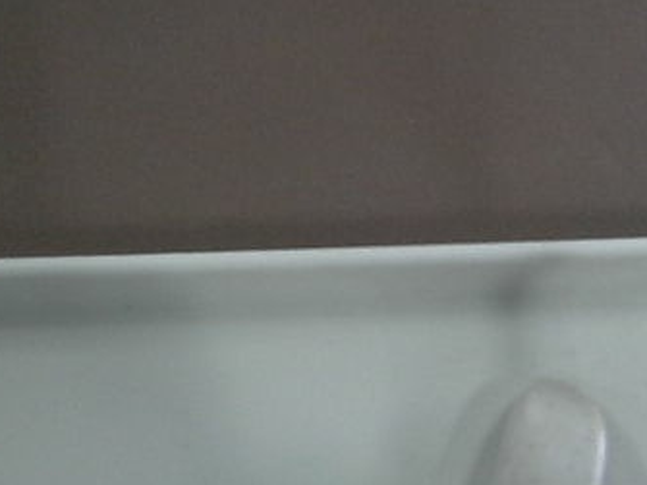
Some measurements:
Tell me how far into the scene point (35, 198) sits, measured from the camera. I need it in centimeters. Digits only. 17.1
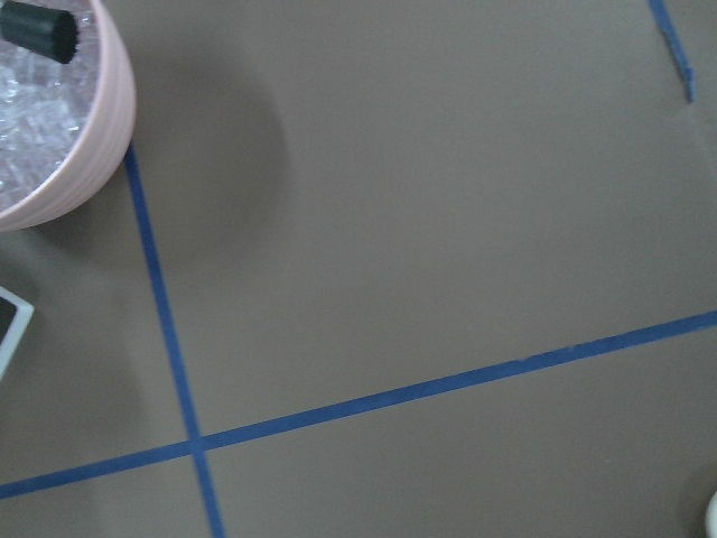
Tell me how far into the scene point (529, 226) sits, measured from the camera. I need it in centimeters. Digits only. 35.9
